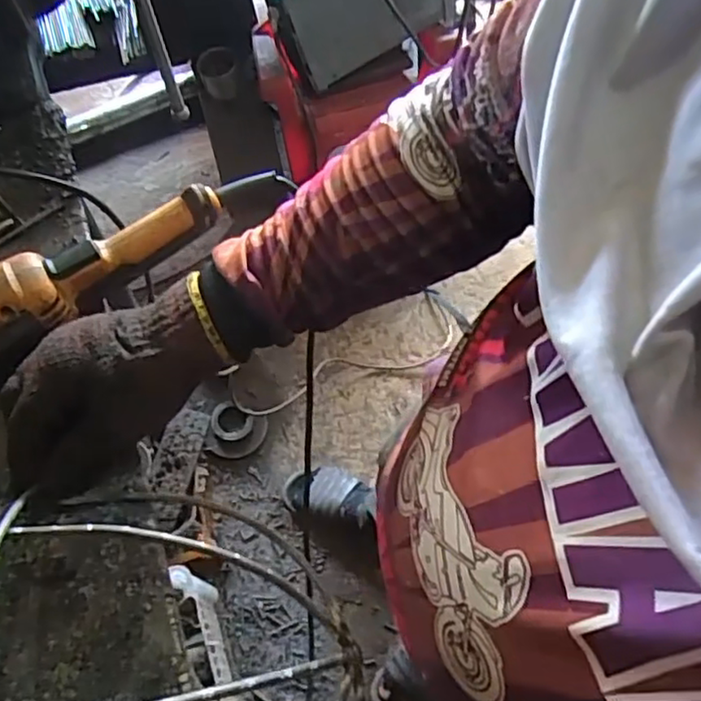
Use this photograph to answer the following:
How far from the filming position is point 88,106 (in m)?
1.649

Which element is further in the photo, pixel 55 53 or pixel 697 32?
pixel 55 53

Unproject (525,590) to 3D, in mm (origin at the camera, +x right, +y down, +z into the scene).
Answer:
(67, 92, 271)

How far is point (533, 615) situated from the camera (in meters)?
0.267

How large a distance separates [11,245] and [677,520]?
49.8 centimetres

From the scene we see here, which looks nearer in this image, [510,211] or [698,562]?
[698,562]

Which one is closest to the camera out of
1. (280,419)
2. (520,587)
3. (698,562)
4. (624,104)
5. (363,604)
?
(698,562)

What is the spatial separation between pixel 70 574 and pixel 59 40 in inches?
49.07

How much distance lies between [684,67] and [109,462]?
0.362 meters

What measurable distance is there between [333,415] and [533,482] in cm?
110.3

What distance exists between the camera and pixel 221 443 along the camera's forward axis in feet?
4.292

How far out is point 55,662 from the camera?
37.4 cm

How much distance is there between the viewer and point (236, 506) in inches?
50.17

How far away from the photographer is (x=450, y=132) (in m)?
0.340

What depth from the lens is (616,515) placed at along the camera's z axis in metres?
0.247

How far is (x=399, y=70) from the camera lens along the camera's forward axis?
1508 millimetres

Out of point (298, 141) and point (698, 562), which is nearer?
point (698, 562)

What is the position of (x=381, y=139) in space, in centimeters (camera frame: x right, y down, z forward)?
(1.7, -12.0, 35.8)

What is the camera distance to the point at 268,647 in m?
1.186

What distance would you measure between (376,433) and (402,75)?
0.848m

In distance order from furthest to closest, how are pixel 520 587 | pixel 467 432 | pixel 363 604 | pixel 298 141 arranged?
pixel 298 141 → pixel 363 604 → pixel 467 432 → pixel 520 587

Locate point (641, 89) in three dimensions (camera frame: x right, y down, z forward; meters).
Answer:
(0.094, -0.086, 0.214)

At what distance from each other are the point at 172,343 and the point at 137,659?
179 mm
